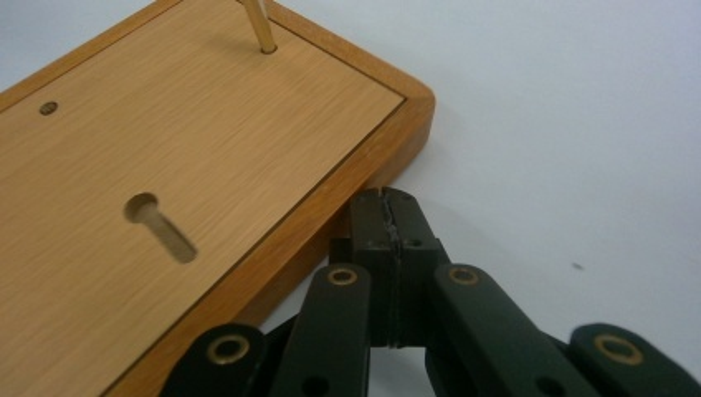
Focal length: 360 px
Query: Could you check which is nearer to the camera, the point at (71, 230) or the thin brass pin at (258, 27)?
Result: The point at (71, 230)
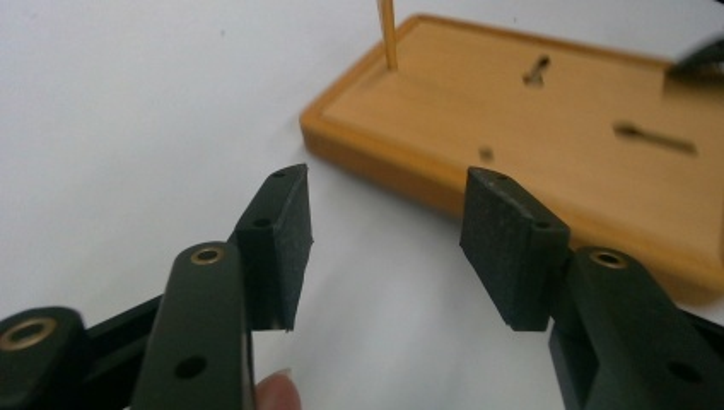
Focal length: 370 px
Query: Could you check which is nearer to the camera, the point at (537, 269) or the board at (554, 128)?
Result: The point at (537, 269)
